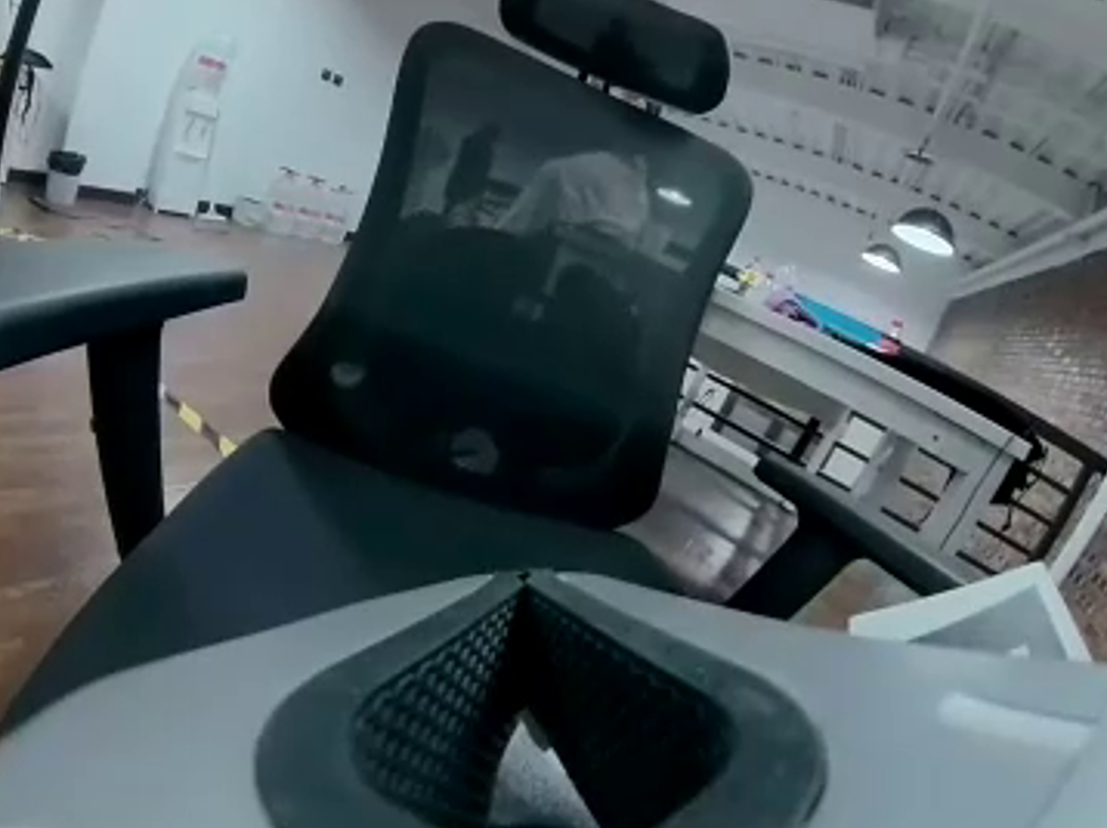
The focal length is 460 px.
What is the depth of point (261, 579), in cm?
26.8
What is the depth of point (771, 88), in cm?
342.7
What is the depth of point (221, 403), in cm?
119.9
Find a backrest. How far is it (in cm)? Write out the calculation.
Position in the image: (499, 341)
Opposite edges: (363, 223), (687, 353)
Size in the image = sqrt((687 - 363)^2 + (353 - 223)^2) = 349 px
Actual size ≈ 42.3 cm
Depth = focal length * actual size / size in the image = 460 * 42.3 / 349 = 55.8 cm
